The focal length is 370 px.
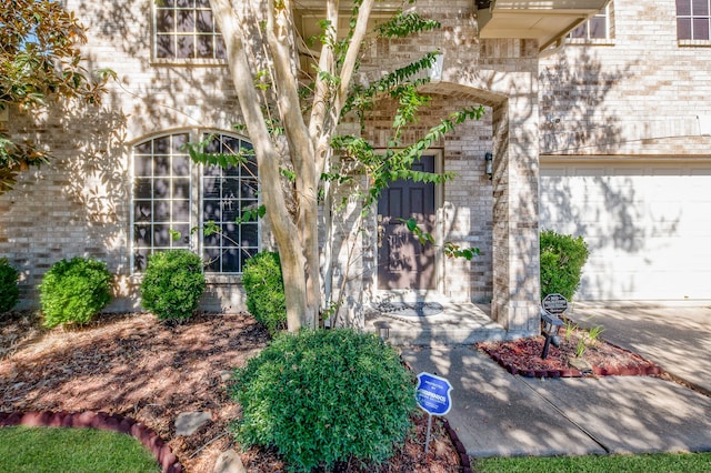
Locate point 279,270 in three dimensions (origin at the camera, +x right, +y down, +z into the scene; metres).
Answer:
(-0.97, 0.43, 4.66)

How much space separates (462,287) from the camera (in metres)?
6.32

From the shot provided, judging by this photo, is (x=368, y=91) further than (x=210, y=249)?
No

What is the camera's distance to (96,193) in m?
5.64

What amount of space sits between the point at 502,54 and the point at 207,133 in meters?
4.45

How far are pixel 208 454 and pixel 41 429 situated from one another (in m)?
1.52

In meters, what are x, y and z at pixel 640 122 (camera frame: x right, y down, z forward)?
(4.84, -1.94, 6.23)

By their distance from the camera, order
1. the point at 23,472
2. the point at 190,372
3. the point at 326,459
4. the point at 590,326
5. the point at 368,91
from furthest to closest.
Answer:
the point at 590,326 → the point at 368,91 → the point at 190,372 → the point at 23,472 → the point at 326,459

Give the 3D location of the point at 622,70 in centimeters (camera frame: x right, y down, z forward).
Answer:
(474, -295, 650)

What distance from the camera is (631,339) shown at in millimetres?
4855

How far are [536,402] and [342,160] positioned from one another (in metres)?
3.24

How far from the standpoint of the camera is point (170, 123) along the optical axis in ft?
18.5

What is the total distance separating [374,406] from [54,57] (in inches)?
241

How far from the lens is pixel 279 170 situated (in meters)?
2.98

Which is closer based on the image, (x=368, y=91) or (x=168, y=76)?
(x=368, y=91)

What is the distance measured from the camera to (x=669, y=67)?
21.4 feet

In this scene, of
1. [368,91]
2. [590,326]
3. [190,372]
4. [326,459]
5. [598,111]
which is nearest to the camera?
[326,459]

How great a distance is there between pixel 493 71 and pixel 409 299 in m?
3.67

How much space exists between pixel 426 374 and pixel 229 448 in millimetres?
1433

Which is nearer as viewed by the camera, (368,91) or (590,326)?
(368,91)

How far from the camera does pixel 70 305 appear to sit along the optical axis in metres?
4.79

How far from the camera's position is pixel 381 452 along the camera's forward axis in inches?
83.9

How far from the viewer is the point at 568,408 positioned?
3.25m
